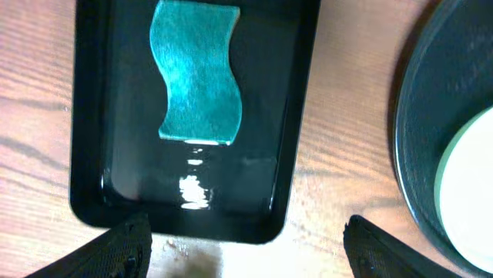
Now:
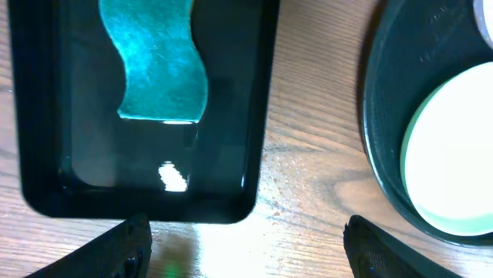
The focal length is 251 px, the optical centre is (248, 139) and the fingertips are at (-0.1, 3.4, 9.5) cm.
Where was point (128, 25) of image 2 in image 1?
[173, 53]
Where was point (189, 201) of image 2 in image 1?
[215, 218]
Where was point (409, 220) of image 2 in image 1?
[443, 252]
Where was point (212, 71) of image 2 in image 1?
[246, 96]
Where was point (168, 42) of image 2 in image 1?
[208, 68]
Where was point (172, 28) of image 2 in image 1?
[213, 55]
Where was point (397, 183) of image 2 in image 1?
[431, 214]
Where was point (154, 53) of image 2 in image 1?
[194, 79]
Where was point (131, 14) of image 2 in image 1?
[176, 43]
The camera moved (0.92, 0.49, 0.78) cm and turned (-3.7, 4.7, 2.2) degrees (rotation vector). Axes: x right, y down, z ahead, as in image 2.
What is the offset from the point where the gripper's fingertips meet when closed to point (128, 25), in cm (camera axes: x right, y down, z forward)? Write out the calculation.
In image 1: (173, 53)
Lens distortion: small
With the camera's turn undone = (173, 53) rotated by (3.7, -4.7, -2.2) degrees = (144, 35)
Parallax in x = 144 - 128 = 16 px
Pixels from centre = 144 - 248 = -104 px
Depth = (focal length * move right - pixels from centre * move ahead) / parallax = (251 * 0.92 - (-104) * 0.78) / 16 = (230.92 - (-81.12)) / 16 = 312.04 / 16 = 19.5 cm
Right of the camera = (x - centre x) * depth / focal length = (128 - 248) * 19.5 / 251 = -9.3 cm
Down from the camera = (y - centre y) * depth / focal length = (25 - 139) * 19.5 / 251 = -8.9 cm
Offset = (right, down, depth) - fingertips = (-9.3, -8.9, 19.5) - (-0.1, 3.4, 9.5) = (-9.2, -12.3, 10.0) cm
Is that point where the fingertips would close? no
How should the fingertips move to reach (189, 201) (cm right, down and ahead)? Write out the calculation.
In image 1: (215, 218)
Lens distortion: small, but the shift is too small to rely on once the turn is undone
Estimated depth: about 24.5 cm
Right of the camera = (x - centre x) * depth / focal length = (189 - 248) * 24.5 / 251 = -5.8 cm
Down from the camera = (y - centre y) * depth / focal length = (201 - 139) * 24.5 / 251 = 6.1 cm
Offset = (right, down, depth) - fingertips = (-5.8, 6.1, 24.5) - (-0.1, 3.4, 9.5) = (-5.7, 2.7, 15.0) cm
Is that point where the fingertips would close? no
